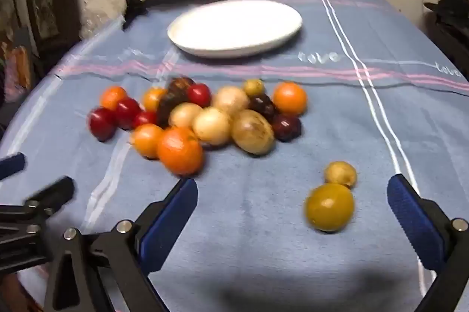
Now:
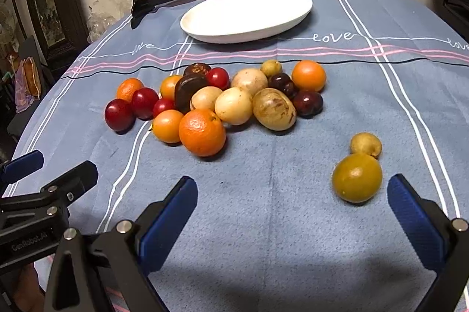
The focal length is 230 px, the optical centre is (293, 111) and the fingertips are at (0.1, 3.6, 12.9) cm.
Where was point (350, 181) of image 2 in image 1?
[321, 211]
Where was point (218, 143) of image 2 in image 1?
[195, 163]
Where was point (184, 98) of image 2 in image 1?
[165, 113]
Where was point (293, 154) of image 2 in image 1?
[267, 179]
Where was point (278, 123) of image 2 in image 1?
[255, 146]
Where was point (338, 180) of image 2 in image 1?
[309, 208]
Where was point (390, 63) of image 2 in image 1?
[374, 87]
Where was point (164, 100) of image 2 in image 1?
[145, 113]
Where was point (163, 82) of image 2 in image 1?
[146, 94]
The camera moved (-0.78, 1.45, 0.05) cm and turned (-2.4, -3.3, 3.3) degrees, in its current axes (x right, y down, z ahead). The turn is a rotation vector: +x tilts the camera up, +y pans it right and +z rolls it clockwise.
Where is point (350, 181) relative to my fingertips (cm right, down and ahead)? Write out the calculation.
Match in image 1: (321, 211)
Lens distortion: too large to triangulate
Depth by eye ≈ 15.6 cm
Right of the camera ≈ 4.1 cm
Down from the camera ≈ 5.1 cm
From the fingertips = (right, down, depth) - fingertips = (4.1, 5.1, 15.6) - (0.1, 3.6, 12.9) = (4.0, 1.5, 2.7) cm
Would the fingertips close on that exact spot? no
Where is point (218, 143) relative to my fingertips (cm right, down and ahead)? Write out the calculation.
Match in image 1: (195, 163)
Lens distortion: too large to triangulate
Depth by eye ≈ 19.6 cm
Right of the camera ≈ -6.6 cm
Down from the camera ≈ 2.8 cm
From the fingertips = (right, down, depth) - fingertips = (-6.6, 2.8, 19.6) - (0.1, 3.6, 12.9) = (-6.7, -0.8, 6.7) cm
Would the fingertips close on that exact spot? no
